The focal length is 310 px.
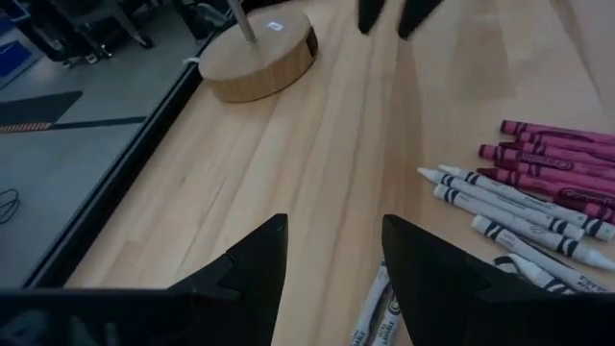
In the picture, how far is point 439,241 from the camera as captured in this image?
0.270 ft

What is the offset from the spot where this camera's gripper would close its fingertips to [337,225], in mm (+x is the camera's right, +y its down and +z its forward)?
(9, 14, 100)

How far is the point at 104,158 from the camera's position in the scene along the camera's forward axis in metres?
1.998

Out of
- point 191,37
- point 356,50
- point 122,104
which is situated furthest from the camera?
point 191,37

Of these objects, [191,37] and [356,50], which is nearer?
[356,50]

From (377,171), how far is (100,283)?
0.762ft

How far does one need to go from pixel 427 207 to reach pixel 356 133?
90 mm

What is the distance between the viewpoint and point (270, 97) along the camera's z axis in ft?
1.087

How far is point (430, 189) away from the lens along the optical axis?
0.671 ft

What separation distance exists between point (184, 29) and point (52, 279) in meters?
3.398

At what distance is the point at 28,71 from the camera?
3773mm

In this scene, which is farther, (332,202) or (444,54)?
(444,54)

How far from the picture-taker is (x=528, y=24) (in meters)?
0.275

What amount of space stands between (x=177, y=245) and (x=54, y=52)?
168.68 inches

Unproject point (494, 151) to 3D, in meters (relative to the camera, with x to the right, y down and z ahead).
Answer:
(0.120, -0.016, 0.200)

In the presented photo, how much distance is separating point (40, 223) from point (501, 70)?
229.5cm

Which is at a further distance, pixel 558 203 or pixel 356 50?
pixel 356 50

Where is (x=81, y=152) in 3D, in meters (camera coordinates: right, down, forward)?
(-1.588, -0.164, 2.142)

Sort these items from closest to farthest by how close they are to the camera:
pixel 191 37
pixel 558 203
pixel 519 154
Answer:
1. pixel 558 203
2. pixel 519 154
3. pixel 191 37

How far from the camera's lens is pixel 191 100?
0.380 meters

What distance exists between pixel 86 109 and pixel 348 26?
295.8 cm

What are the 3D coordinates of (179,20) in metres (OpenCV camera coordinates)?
(-1.388, -1.653, 3.284)

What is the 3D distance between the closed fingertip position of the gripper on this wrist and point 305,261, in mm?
100

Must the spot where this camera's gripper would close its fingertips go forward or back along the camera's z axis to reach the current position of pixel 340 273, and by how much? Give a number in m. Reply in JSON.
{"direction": "forward", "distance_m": 0.079}

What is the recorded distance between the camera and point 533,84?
23.2 cm

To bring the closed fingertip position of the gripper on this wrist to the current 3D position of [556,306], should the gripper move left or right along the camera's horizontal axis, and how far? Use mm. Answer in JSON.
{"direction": "right", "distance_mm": 24}

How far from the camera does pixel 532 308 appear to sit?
1.80 inches
